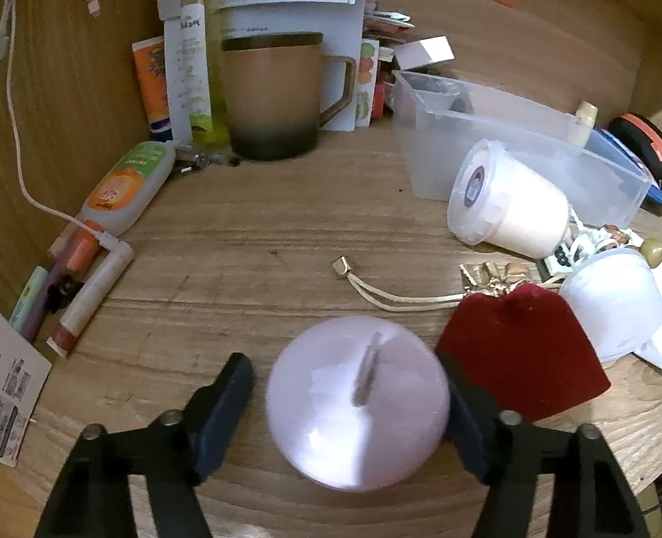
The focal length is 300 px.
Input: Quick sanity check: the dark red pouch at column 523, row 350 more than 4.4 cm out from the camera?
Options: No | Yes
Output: Yes
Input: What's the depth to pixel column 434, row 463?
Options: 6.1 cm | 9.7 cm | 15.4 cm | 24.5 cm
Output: 9.7 cm
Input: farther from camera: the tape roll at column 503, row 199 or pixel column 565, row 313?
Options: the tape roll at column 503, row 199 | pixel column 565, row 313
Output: the tape roll at column 503, row 199
